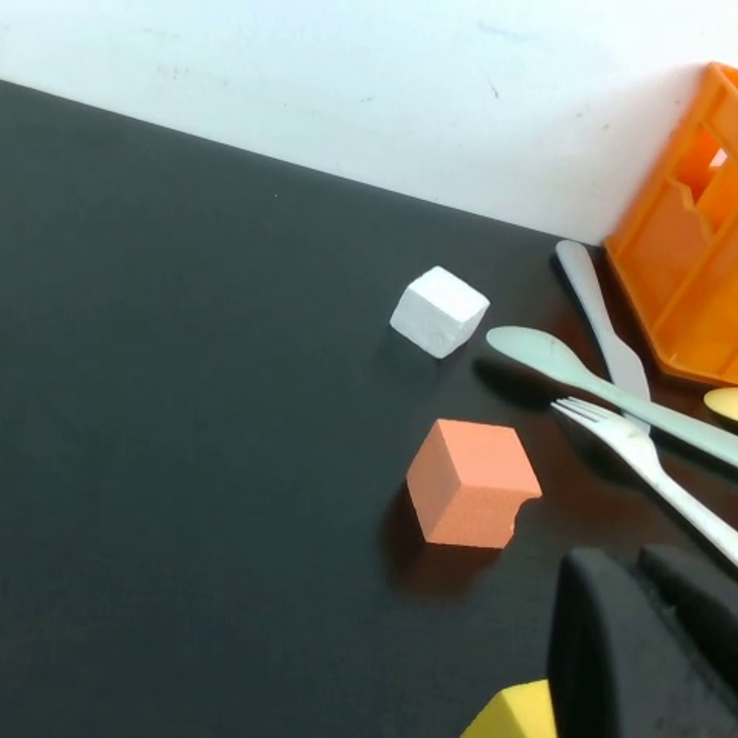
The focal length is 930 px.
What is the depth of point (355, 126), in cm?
59.7
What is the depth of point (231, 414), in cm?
40.7
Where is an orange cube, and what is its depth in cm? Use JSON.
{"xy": [472, 477], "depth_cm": 36.1}
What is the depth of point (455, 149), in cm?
60.6
